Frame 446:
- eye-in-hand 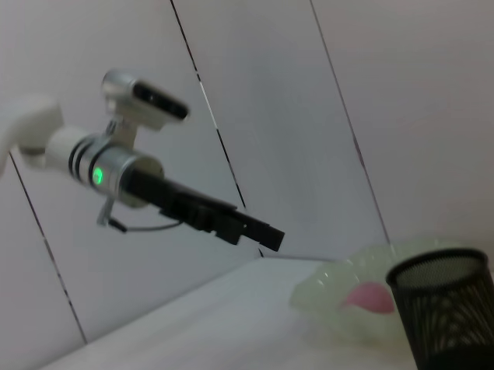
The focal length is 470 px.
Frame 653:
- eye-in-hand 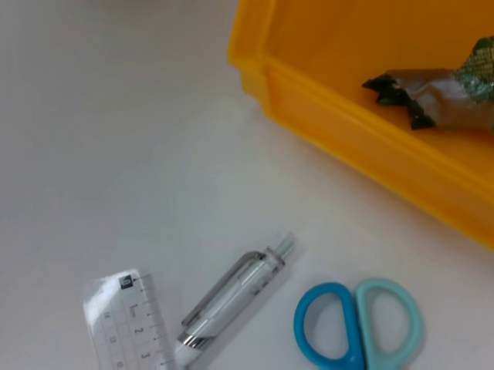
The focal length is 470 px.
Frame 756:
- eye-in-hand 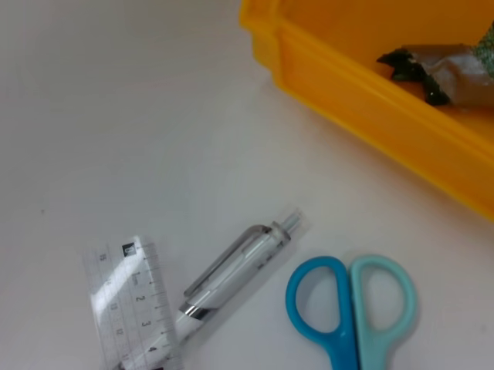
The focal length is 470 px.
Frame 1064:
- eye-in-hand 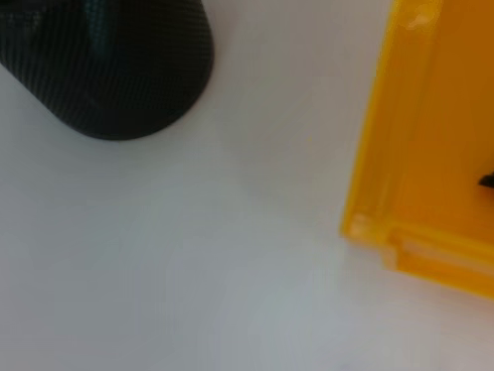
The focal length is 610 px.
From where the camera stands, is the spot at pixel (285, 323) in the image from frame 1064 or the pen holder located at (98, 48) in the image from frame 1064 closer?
the pen holder located at (98, 48) in the image from frame 1064

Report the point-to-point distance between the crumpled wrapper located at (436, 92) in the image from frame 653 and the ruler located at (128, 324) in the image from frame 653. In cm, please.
16.5 cm

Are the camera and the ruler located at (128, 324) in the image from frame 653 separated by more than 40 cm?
no

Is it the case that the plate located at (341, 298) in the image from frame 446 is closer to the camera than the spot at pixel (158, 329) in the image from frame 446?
yes

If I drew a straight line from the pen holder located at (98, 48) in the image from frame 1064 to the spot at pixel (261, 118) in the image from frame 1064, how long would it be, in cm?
8.1 cm

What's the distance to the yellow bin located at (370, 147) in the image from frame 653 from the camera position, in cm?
17.2 cm

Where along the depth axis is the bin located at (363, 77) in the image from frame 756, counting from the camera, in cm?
15.8 cm

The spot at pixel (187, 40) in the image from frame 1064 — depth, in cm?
22.9 cm

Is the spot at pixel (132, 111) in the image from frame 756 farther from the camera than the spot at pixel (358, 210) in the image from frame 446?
no

